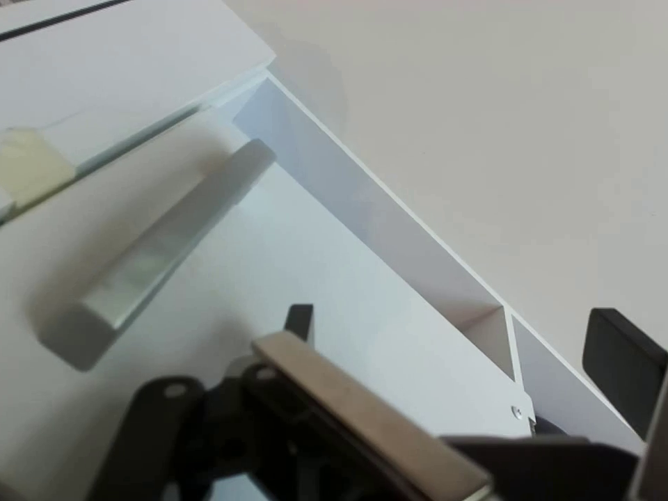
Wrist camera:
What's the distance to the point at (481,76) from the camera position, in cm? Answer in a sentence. The range from the camera to the point at (481,76) is 35.5 cm.
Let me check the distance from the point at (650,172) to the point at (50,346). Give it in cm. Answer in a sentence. As the crow flies, the point at (650,172) to the point at (50,346) is 40.3 cm.
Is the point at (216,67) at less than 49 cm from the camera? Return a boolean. True
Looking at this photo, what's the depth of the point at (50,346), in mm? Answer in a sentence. In this image, the depth of the point at (50,346) is roughly 129 mm.
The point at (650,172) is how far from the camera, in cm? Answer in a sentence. The point at (650,172) has a depth from the camera of 37.5 cm.
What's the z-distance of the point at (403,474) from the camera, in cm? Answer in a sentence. Along the camera's viewing axis, the point at (403,474) is 7.6 cm out.
